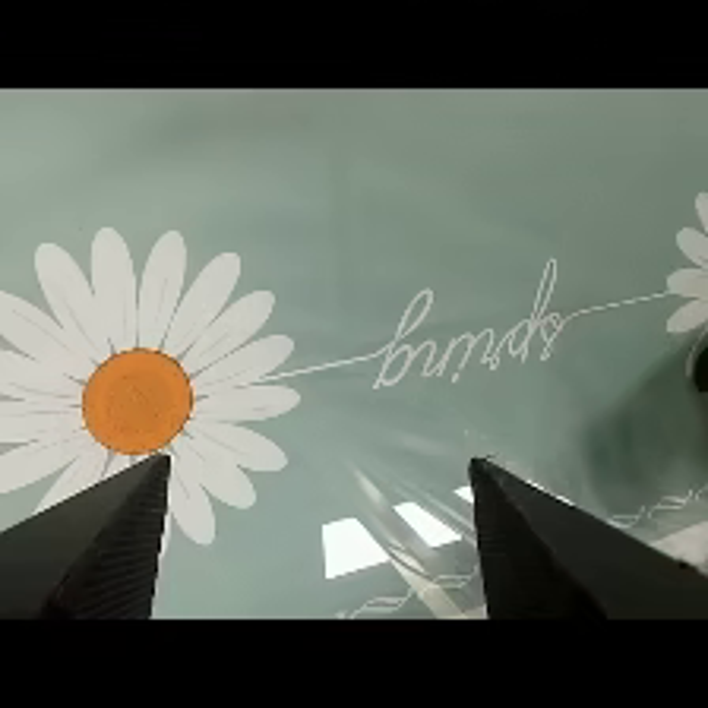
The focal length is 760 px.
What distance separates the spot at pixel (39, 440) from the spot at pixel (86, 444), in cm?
approx. 1.5 centimeters
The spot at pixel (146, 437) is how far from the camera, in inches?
approx. 10.5 inches
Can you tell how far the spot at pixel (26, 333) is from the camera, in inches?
approx. 9.5 inches
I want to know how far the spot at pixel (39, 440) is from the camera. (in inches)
approx. 9.9 inches
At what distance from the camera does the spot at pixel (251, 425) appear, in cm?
approx. 28.4 centimeters
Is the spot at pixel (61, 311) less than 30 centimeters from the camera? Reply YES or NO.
YES
